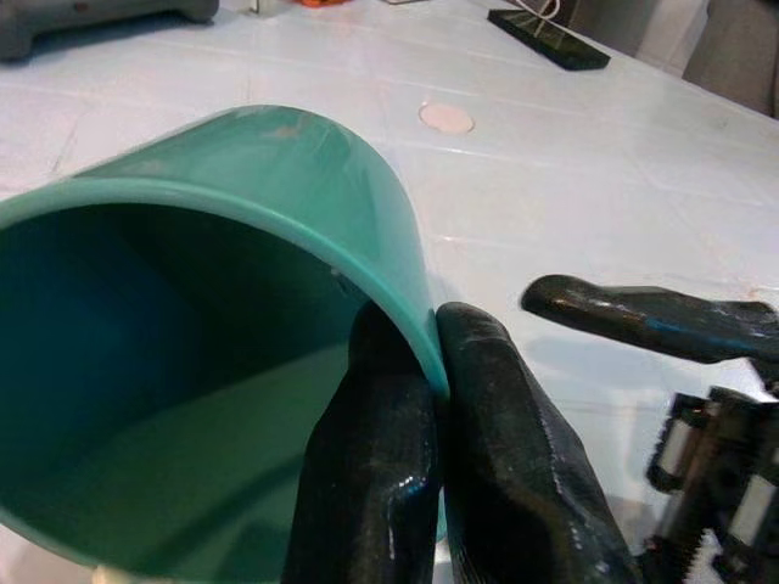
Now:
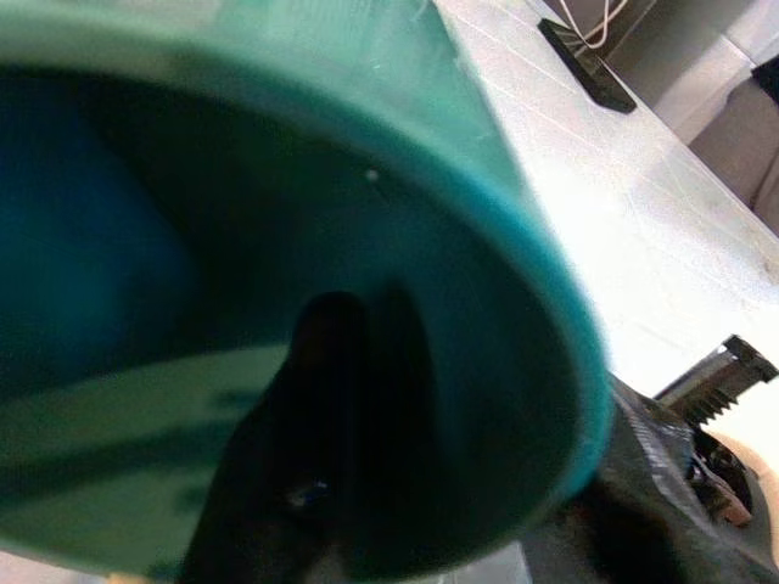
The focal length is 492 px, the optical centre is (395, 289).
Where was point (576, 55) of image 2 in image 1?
[535, 34]
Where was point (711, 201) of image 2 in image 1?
[720, 123]
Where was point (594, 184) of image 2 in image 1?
[587, 150]
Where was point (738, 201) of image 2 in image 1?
[751, 112]
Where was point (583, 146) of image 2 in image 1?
[566, 117]
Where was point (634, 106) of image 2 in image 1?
[608, 58]
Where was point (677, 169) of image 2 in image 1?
[673, 104]
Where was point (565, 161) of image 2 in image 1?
[550, 138]
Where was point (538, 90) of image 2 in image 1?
[504, 80]
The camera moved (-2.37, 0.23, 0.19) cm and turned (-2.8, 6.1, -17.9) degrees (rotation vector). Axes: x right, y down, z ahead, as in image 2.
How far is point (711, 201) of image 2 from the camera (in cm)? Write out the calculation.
Match in image 1: (720, 123)
Lens distortion: small
With the camera's turn undone = (720, 123) rotated by (2.8, -6.1, 17.9) degrees = (689, 203)
Shift in x = 689 - 711 = -22 px
Pixels from centre = 689 - 395 = 294 px
Depth = (focal length * move right - pixels from centre * move ahead) / shift = (492 * (-2.37) - 294 * 0.19) / (-22) = (-1166.04 - 55.86) / (-22) = -1221.9 / (-22) = 55.5 cm
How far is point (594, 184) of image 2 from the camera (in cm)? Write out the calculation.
Match in image 1: (587, 150)
Lens distortion: small
With the camera's turn undone = (587, 150) rotated by (2.8, -6.1, 17.9) degrees = (567, 186)
Shift in x = 567 - 594 = -27 px
Pixels from centre = 567 - 395 = 172 px
Depth = (focal length * move right - pixels from centre * move ahead) / shift = (492 * (-2.37) - 172 * 0.19) / (-27) = (-1166.04 - 32.68) / (-27) = -1198.72 / (-27) = 44.4 cm
